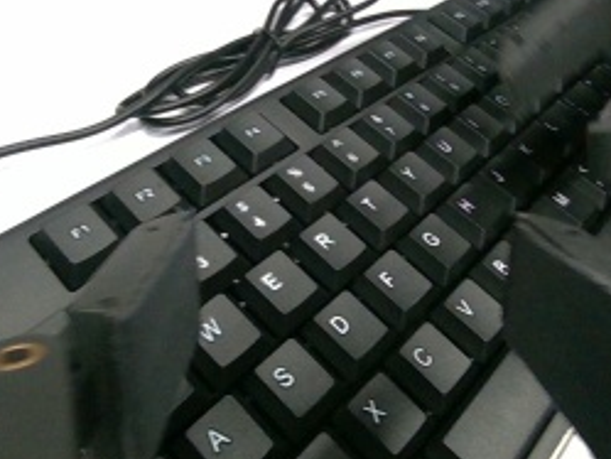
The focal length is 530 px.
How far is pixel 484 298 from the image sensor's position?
140 millimetres

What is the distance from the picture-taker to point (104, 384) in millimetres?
69

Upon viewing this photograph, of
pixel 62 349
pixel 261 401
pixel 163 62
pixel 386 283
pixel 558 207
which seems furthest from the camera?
pixel 163 62

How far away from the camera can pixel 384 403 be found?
119 millimetres

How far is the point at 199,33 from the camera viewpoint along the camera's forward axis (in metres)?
0.219

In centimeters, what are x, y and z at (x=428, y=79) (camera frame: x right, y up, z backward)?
(4.4, 5.4, -18.9)

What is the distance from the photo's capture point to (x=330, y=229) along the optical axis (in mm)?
143

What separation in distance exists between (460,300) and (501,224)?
0.115 ft

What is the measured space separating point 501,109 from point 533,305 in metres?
0.122

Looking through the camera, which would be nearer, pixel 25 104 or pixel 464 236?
pixel 464 236

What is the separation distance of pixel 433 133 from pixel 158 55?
0.110 meters

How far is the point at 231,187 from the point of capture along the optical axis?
0.150m

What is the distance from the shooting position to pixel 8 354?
66mm

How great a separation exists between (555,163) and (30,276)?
0.160 meters

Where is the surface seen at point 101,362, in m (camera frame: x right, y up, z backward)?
(-0.026, -0.017, -0.068)

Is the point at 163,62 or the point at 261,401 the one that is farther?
the point at 163,62

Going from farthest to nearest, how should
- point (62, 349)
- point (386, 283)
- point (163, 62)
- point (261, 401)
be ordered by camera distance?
point (163, 62) → point (386, 283) → point (261, 401) → point (62, 349)

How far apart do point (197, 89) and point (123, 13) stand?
2.20 inches

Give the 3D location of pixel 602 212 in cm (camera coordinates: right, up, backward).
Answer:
(9.8, 0.6, -17.4)

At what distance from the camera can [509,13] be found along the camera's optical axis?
23.1cm

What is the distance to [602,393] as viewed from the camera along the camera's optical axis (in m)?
0.068

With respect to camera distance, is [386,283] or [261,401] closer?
[261,401]

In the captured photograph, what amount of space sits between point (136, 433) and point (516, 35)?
143mm
